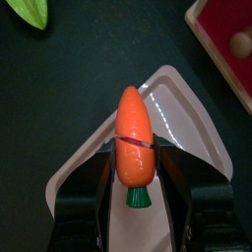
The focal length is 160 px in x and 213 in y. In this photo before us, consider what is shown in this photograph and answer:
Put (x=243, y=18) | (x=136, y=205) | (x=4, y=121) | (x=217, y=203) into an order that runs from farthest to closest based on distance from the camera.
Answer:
(x=4, y=121), (x=243, y=18), (x=136, y=205), (x=217, y=203)

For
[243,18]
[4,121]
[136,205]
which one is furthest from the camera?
[4,121]

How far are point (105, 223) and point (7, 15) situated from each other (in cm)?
26.3

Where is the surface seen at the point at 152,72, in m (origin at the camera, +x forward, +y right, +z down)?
(0.220, 0.037, -0.057)

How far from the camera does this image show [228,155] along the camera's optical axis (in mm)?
202

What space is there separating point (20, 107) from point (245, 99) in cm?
31.0

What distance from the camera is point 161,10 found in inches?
9.20

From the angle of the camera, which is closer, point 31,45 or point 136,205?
point 136,205

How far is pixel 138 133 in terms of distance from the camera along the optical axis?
0.417 ft

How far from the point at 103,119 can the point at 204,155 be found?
0.461 ft

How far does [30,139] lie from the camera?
203mm

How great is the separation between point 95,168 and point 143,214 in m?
0.130

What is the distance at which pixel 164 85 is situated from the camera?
0.716ft

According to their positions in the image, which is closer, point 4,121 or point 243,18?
point 243,18

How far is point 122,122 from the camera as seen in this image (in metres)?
0.133

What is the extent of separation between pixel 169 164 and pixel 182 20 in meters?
0.202

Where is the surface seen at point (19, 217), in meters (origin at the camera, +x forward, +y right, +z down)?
(0.190, -0.134, 0.086)

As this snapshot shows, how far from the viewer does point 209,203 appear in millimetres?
71

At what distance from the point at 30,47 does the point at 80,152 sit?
0.137m

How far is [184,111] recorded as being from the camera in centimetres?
21.5

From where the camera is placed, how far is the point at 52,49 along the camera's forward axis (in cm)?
22.0

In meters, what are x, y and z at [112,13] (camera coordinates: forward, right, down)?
(0.230, -0.021, -0.126)

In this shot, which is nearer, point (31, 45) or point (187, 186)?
point (187, 186)
